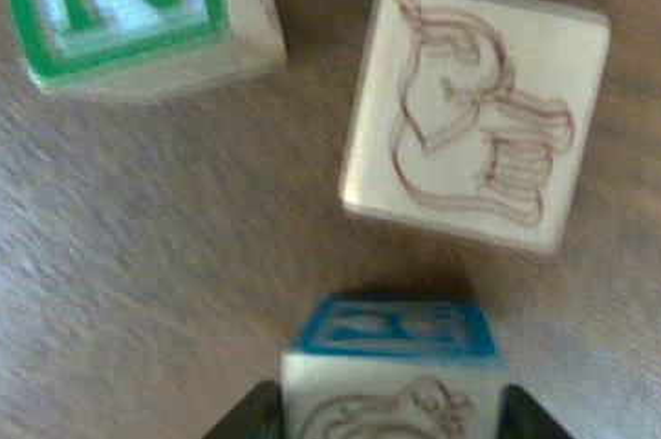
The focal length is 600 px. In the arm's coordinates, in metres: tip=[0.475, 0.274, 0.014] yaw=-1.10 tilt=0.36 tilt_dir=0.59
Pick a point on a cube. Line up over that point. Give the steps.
Cube: pixel (484, 59)
Where the gripper would land: (385, 413)
Gap right in the image ≈ 0.013 m
Gap up in the image ≈ 0.053 m
Image right, in the arm's axes = (cos(yaw), sin(yaw)) = (cos(-1.10), sin(-1.10)) = (0.454, -0.891)
Image up, in the arm's axes = (-sin(yaw), cos(yaw)) = (0.891, 0.454)
Move = gap right * image right + gap up * image up = 0.013 * (0.454, -0.891) + 0.053 * (0.891, 0.454) = (0.053, 0.012) m
Goal = tip + move = (0.475, 0.274) + (0.053, 0.012) = (0.528, 0.286) m
Length of the move = sqrt(0.053^2 + 0.012^2) = 0.054 m
Lined up already (within 0.02 m)? 0.054 >= 0.02, so no
